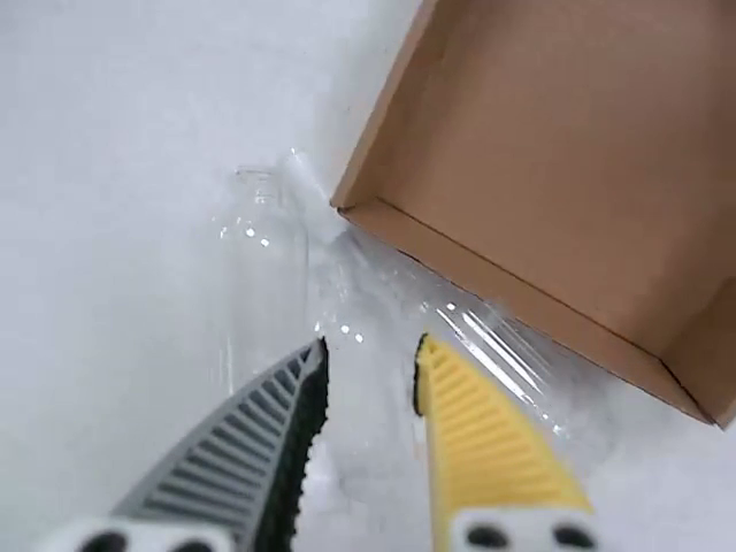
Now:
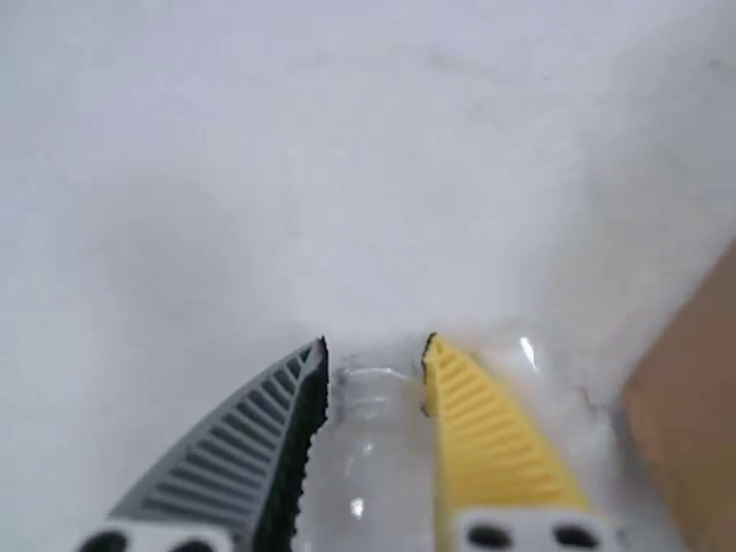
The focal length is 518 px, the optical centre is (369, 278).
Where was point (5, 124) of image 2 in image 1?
[26, 117]
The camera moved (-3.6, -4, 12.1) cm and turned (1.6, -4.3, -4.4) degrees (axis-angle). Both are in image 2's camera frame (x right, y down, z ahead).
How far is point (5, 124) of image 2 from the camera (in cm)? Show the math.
In image 1: (26, 117)
Lens distortion: small
With the camera's turn undone = (26, 117) rotated by (-1.6, 4.3, 4.4) degrees = (94, 116)
Parallax in x = 94 - 5 = 89 px
Pixels from centre = 94 - 369 = -275 px
Depth = (focal length * move right - pixels from centre * move ahead) / parallax = (518 * (-3.6) - (-275) * 12.1) / 89 = (-1864.8 - (-3327.5)) / 89 = 1462.7 / 89 = 16.4 cm
